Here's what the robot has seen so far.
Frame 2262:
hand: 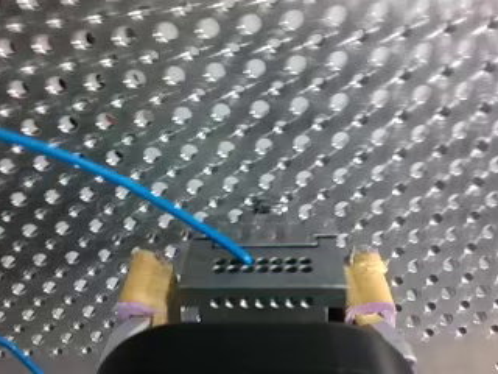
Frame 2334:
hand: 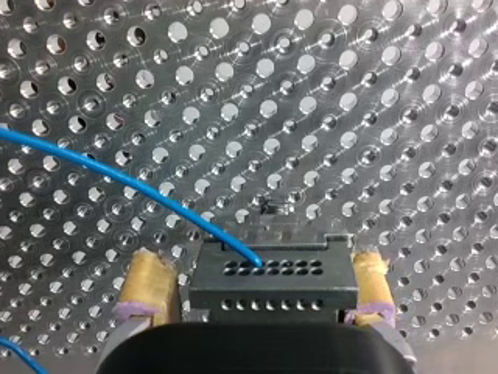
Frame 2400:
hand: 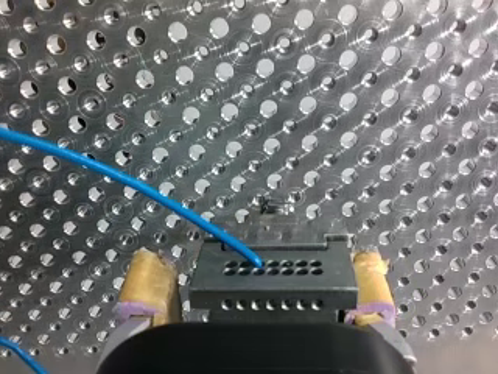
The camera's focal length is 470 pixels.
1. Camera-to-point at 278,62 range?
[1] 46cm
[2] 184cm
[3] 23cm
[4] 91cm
3
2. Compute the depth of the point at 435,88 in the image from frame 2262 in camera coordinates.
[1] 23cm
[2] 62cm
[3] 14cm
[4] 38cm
1
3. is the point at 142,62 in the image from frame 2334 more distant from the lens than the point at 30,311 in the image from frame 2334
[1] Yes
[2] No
2
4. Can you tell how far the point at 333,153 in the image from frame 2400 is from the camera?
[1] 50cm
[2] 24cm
2
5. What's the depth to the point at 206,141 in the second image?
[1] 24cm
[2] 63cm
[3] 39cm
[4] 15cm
1
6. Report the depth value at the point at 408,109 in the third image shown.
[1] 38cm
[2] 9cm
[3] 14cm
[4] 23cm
4
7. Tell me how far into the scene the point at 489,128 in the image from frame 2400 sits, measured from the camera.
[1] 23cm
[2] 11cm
1
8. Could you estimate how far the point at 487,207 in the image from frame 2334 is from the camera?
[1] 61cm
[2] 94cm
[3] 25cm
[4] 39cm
3
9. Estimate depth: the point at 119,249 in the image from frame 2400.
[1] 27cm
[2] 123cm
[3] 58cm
1
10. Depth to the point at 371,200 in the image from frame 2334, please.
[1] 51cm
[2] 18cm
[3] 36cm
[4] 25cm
4
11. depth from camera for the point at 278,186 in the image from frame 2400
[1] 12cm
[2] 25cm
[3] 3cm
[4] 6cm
2
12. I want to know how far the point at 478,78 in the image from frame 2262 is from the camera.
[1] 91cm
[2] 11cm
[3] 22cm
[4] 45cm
3
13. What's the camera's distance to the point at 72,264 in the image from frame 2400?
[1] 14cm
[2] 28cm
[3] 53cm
2
